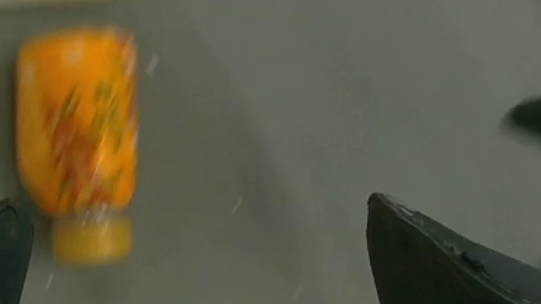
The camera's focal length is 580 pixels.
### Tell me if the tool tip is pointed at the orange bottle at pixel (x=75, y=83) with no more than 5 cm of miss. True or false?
False

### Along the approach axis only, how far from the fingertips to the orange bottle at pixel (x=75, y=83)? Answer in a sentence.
The remaining forward travel before the fingers are even with the orange bottle at pixel (x=75, y=83) is 12.1 cm.

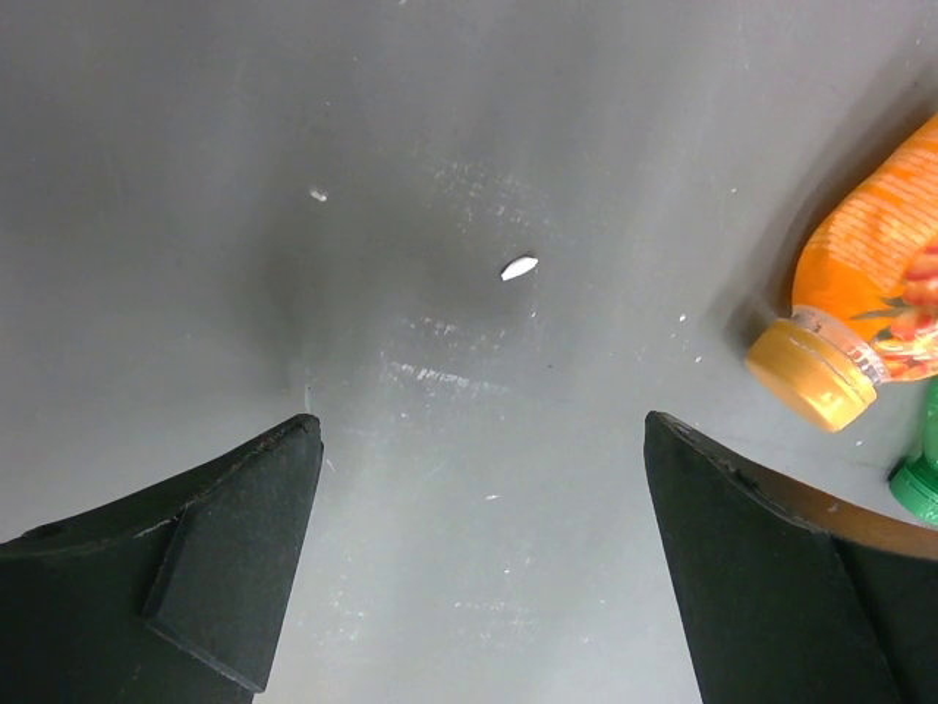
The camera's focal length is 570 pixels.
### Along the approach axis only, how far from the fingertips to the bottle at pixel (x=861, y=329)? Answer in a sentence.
The remaining forward travel before the fingers are even with the bottle at pixel (x=861, y=329) is 4.2 cm.

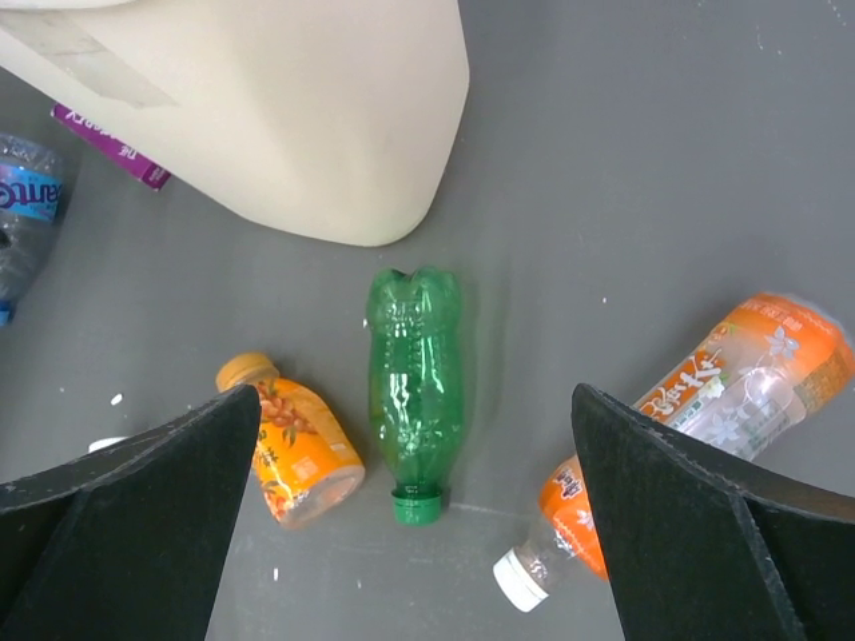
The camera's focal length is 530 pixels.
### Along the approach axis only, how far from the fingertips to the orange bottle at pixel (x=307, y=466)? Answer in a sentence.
The remaining forward travel before the fingers are even with the orange bottle at pixel (x=307, y=466) is 5.5 cm.

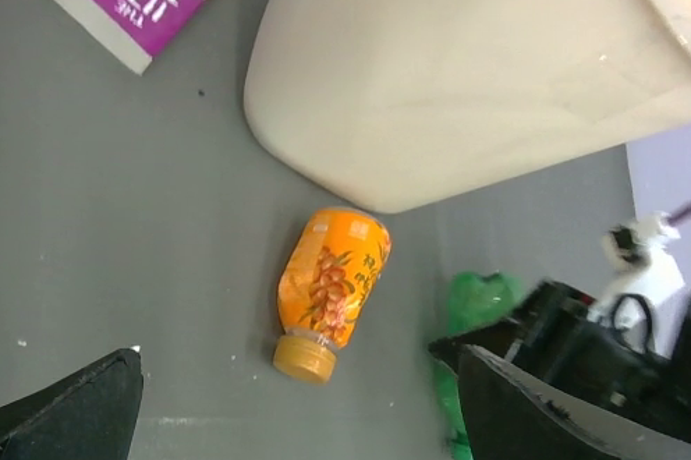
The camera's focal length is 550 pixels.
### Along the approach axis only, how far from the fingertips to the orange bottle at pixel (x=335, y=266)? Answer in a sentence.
The remaining forward travel before the fingers are even with the orange bottle at pixel (x=335, y=266) is 16.5 cm.

